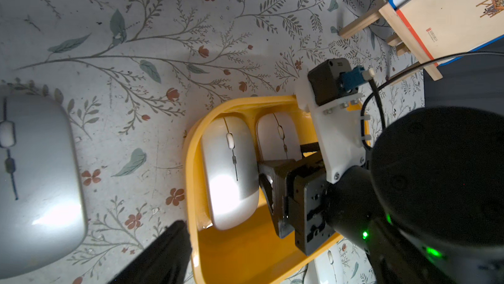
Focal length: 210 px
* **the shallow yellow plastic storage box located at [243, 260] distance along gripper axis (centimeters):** 6.1
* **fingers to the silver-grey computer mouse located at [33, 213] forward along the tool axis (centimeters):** 3.0
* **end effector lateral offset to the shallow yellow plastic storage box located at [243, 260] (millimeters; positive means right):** -33
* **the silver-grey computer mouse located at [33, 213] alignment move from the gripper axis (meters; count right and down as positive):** (-0.158, 0.027)
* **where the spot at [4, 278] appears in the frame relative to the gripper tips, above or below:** below
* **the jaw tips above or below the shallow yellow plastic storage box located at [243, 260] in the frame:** above
